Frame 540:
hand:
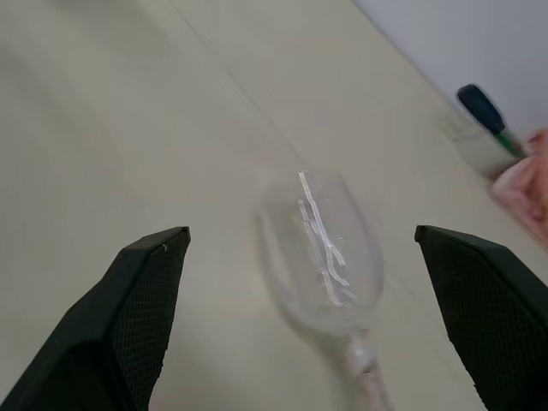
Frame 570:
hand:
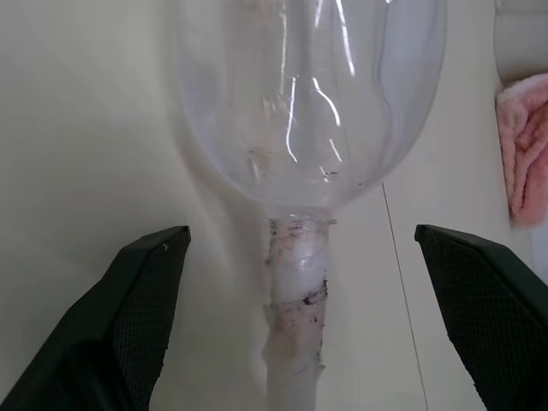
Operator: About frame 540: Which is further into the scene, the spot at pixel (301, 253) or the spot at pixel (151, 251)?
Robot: The spot at pixel (301, 253).
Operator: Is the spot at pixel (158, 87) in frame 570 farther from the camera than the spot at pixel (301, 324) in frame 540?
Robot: Nope.
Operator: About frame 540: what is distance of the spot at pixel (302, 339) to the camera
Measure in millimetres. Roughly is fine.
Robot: 196 mm.
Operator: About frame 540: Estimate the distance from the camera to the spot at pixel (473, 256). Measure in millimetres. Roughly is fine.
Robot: 74 mm.
